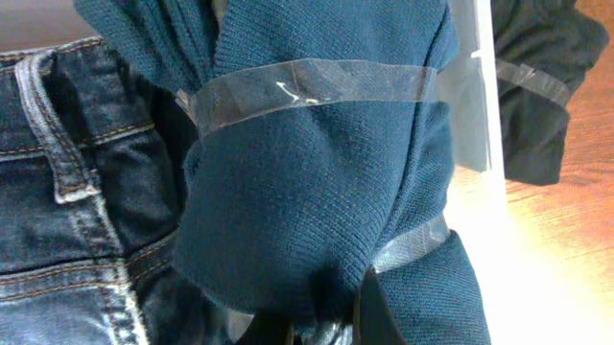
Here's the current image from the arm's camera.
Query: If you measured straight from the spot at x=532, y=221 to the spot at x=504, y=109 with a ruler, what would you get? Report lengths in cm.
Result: 13.6 cm
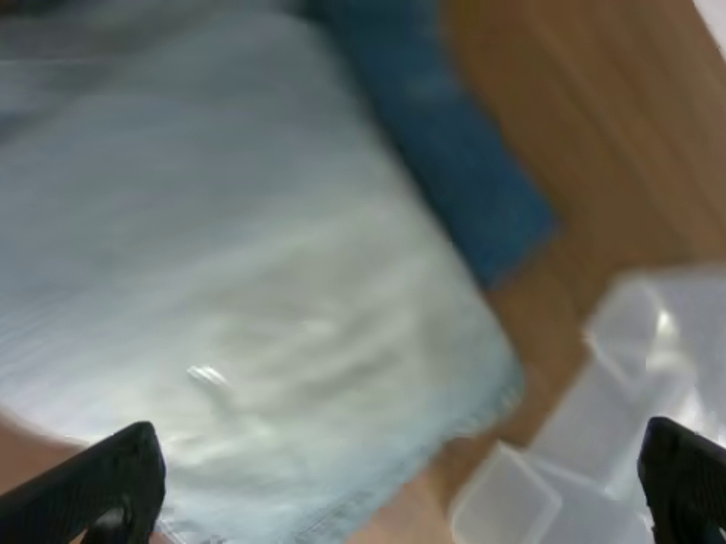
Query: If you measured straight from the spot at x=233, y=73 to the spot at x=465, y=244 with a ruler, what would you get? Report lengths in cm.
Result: 14.8 cm
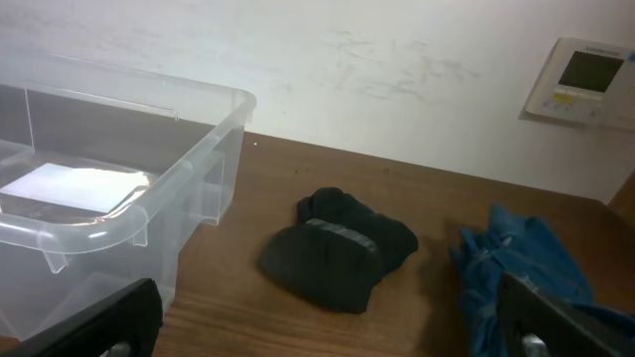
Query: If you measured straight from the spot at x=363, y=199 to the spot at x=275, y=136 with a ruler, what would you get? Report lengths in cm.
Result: 24.3 cm
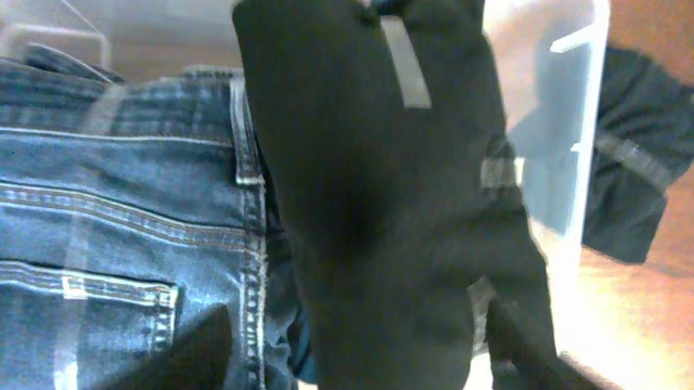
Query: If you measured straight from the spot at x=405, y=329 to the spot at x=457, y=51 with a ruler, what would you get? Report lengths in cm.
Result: 13.1 cm
